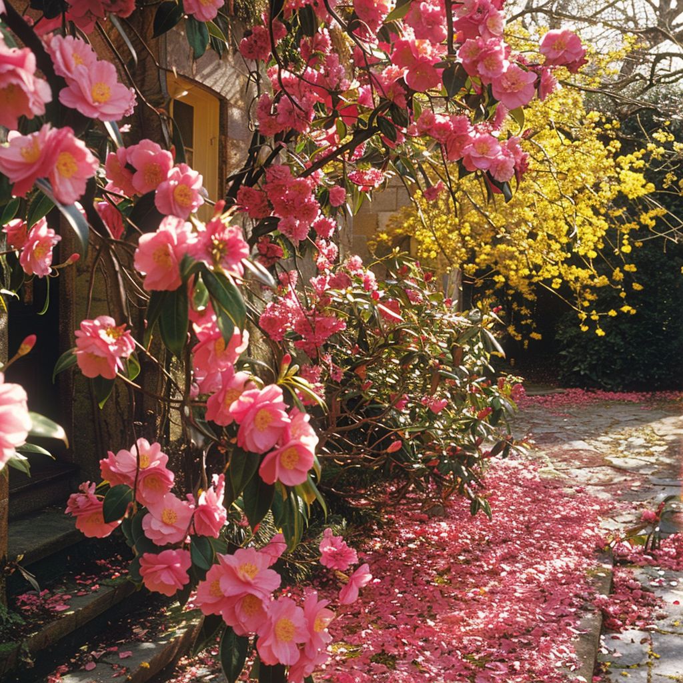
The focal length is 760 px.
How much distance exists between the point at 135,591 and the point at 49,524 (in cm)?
51

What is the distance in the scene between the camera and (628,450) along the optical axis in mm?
7293

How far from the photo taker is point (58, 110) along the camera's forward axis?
48.8 inches

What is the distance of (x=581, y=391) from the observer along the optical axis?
10.9 meters

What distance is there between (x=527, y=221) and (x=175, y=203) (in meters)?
6.40

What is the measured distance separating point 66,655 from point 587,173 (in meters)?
6.82

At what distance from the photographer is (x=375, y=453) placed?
482 cm

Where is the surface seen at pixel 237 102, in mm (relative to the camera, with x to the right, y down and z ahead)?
(-613, -1414, 4523)

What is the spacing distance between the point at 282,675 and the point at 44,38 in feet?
3.86

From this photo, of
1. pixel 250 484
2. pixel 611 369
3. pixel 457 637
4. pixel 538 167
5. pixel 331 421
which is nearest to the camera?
pixel 250 484

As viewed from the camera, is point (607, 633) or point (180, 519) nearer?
point (180, 519)

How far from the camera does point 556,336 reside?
11.5 metres

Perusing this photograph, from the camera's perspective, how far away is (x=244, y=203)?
8.72 feet

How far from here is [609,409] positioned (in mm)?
9586

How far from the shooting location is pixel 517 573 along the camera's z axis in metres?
4.15

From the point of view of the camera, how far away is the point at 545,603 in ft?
12.1

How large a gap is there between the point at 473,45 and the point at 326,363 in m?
2.12

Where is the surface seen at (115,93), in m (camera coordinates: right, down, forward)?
(-0.34, -0.37, 1.14)

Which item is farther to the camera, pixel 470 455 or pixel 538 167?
pixel 538 167

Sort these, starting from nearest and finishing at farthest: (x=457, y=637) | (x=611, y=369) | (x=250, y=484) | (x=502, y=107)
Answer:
(x=250, y=484)
(x=502, y=107)
(x=457, y=637)
(x=611, y=369)

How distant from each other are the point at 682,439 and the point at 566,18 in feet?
13.8

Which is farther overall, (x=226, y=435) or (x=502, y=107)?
(x=502, y=107)

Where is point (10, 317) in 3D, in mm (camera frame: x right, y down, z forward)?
(-1626, -120, 3756)
